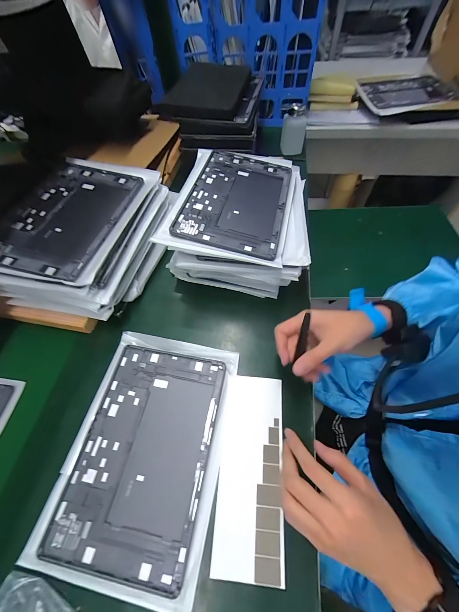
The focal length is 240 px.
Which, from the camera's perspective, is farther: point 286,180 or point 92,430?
point 286,180

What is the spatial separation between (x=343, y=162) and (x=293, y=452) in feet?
3.171

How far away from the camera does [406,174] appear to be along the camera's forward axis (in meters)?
0.918

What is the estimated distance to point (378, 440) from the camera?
0.394 metres

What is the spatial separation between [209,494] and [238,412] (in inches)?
3.95

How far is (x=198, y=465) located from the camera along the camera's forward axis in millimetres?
314

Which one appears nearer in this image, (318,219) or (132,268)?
(132,268)

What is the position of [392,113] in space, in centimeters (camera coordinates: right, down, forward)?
(44.6, -52.7, 66.8)

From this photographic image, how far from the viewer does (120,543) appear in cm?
27.7

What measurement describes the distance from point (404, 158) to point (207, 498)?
1.115 meters

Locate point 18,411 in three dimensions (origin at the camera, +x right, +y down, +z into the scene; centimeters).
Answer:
(-32.0, 16.1, 37.0)

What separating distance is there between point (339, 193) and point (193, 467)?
118.5cm

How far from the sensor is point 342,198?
1109 mm

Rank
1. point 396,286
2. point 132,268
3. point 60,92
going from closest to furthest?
1. point 396,286
2. point 132,268
3. point 60,92

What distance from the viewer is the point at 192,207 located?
0.408 metres

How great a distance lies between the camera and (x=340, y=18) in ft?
4.008

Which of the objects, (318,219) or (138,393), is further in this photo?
(318,219)

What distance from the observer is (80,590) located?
25.9 cm

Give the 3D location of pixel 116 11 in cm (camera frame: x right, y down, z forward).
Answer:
(-27.9, -72.4, 60.1)

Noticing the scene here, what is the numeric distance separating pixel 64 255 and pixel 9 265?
7.1 centimetres

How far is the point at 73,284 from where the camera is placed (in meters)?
0.339

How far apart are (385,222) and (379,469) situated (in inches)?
31.36

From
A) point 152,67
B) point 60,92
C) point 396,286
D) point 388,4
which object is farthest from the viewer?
point 388,4
